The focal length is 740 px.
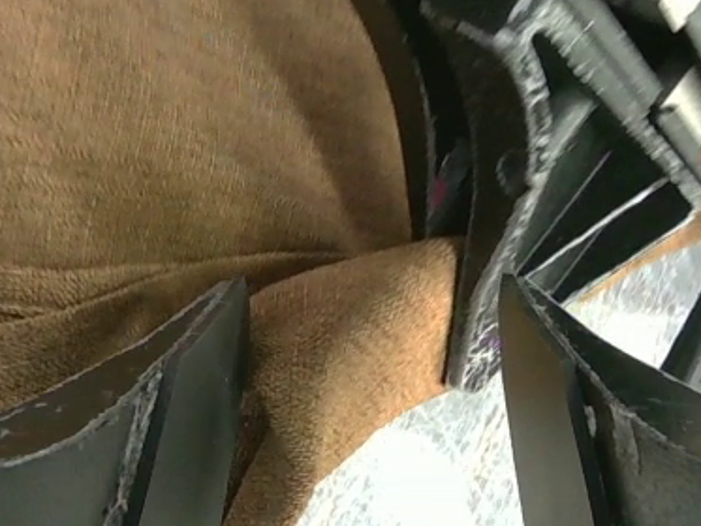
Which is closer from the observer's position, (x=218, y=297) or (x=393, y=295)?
(x=218, y=297)

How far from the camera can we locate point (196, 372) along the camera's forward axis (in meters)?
0.108

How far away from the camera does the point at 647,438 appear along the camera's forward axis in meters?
0.073

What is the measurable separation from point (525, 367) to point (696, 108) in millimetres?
73

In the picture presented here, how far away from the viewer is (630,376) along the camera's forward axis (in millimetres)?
94

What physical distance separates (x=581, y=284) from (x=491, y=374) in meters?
0.035

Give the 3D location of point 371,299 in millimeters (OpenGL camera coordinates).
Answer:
(5, -8, -167)

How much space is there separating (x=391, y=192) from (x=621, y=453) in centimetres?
16.0

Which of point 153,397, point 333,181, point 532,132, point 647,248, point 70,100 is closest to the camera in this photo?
point 153,397

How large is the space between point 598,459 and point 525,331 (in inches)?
1.56

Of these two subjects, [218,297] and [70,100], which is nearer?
[218,297]

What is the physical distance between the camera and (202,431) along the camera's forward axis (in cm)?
11.0

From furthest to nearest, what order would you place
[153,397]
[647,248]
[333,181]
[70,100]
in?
[333,181]
[647,248]
[70,100]
[153,397]

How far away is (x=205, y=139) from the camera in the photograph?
0.186 metres

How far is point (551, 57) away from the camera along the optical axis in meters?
0.122

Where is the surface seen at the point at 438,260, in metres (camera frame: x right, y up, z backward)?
(0.021, 0.001, -0.177)

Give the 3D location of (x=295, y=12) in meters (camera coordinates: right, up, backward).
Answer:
(-0.016, 0.072, -0.208)

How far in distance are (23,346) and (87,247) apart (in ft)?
0.098

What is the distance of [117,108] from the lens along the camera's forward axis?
0.561 ft

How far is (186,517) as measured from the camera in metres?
0.104

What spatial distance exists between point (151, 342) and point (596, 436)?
2.53 inches

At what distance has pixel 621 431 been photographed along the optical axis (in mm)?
76
